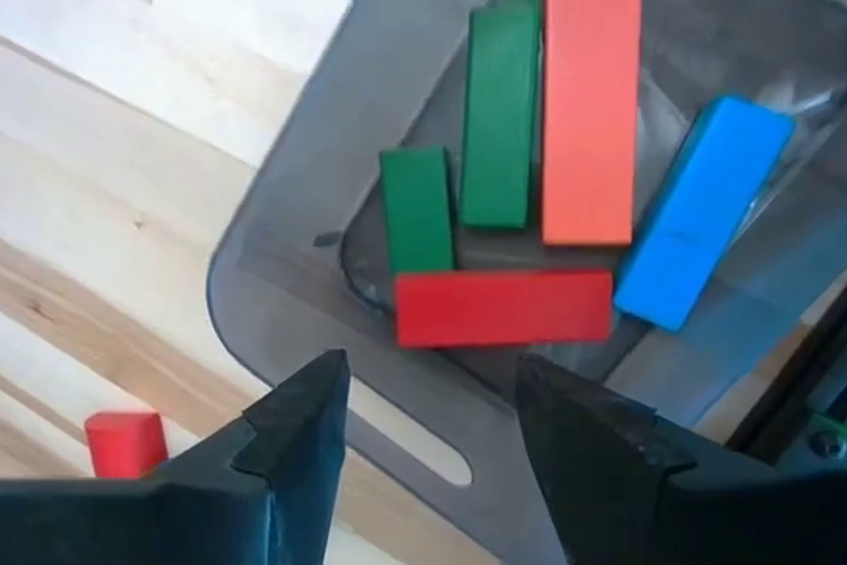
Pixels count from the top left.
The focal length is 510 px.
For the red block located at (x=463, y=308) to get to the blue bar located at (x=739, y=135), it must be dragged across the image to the right.
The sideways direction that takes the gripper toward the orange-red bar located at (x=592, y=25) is right.
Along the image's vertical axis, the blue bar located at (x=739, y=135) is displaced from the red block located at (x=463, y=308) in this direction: up.
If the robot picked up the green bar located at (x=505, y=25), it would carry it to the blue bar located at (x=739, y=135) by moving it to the right in the frame.
